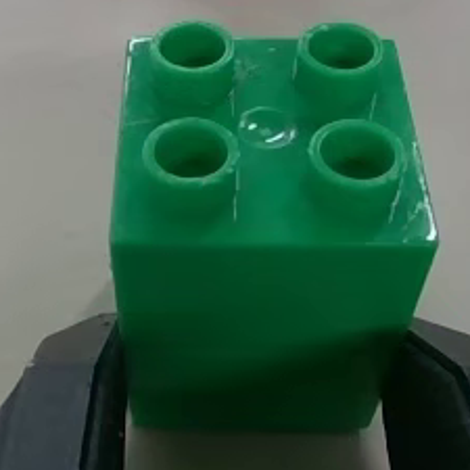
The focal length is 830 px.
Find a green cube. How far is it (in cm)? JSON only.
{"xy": [274, 239], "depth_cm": 7.7}
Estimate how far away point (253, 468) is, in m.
0.103
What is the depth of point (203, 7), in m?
0.170
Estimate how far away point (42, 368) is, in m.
0.077
